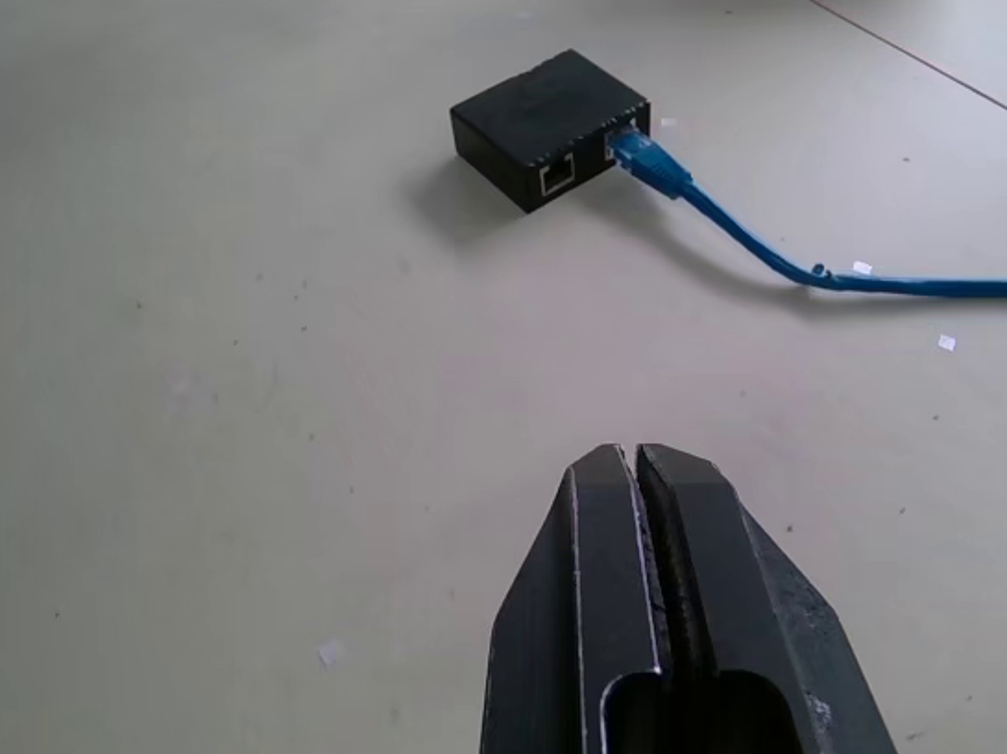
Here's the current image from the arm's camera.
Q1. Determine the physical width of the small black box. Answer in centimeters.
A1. 6.3

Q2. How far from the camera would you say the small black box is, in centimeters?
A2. 25.4

